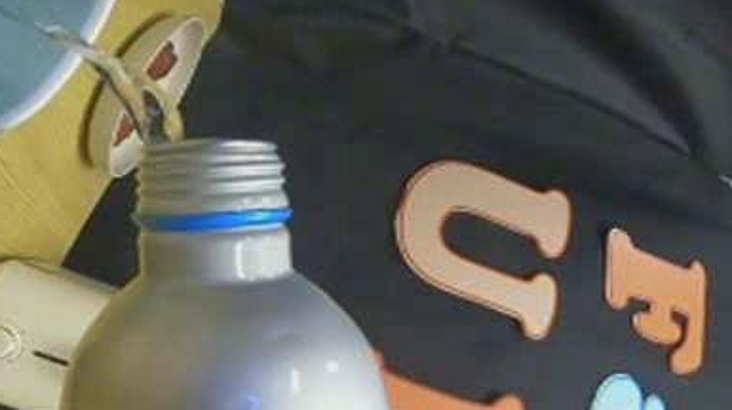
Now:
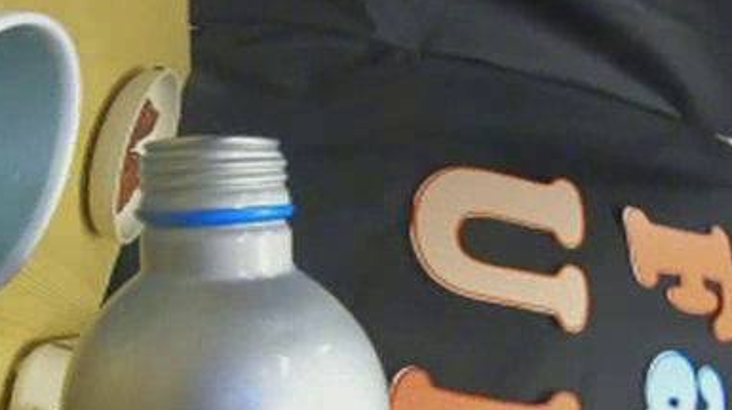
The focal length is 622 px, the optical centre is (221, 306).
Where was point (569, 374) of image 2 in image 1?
[520, 380]
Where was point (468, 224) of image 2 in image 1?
[454, 218]
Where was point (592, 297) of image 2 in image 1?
[559, 308]
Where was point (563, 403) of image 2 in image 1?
[509, 407]
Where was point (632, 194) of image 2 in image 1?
[621, 216]
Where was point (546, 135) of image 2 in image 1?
[553, 147]
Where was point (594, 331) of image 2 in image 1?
[553, 341]
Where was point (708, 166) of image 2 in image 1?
[704, 202]
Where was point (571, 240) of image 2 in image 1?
[551, 249]
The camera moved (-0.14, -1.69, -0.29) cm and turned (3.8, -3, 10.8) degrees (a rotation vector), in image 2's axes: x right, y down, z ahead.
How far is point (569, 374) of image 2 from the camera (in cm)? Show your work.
Match in image 1: (520, 380)
Lens distortion: too large to triangulate
Estimated depth ≈ 72.8 cm
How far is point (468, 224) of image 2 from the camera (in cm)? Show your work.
Match in image 1: (454, 218)
Lens distortion: too large to triangulate
Estimated depth ≈ 79.0 cm
